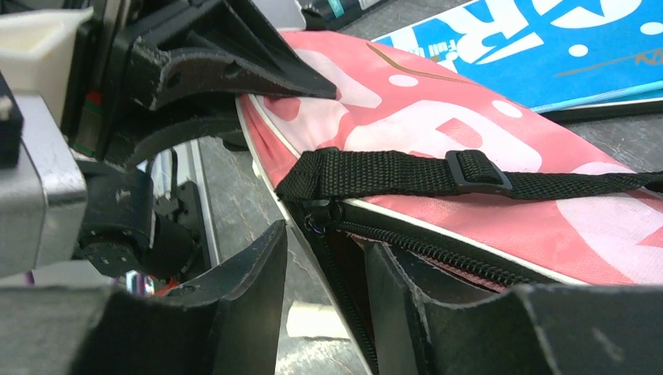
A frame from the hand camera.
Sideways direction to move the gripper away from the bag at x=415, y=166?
left

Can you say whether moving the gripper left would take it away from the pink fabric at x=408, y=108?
yep

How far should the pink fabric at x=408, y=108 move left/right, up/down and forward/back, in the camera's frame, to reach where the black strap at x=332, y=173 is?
left: 4.0 cm; down: 3.6 cm; back: 4.7 cm

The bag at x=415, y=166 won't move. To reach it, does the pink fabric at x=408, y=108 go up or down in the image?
down

